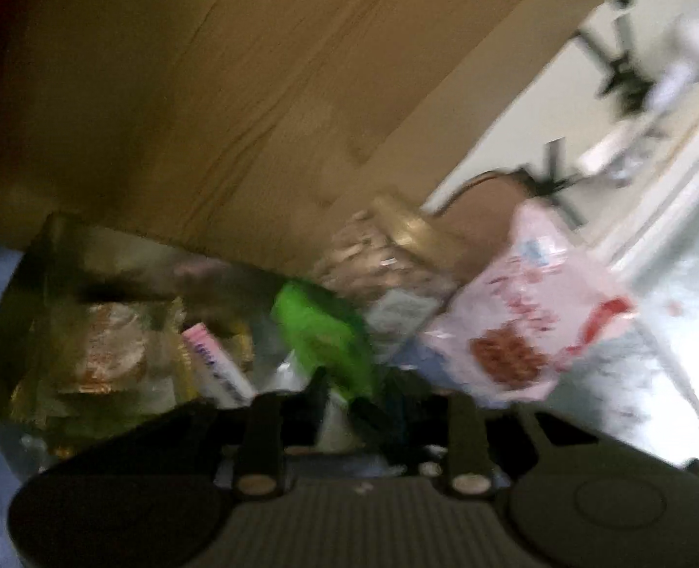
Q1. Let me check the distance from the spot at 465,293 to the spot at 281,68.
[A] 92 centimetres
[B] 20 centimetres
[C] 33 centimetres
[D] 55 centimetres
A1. [C]

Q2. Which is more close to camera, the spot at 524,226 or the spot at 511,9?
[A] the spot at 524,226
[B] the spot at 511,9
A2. [B]

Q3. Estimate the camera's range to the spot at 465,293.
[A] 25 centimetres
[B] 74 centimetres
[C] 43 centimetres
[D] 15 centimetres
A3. [C]

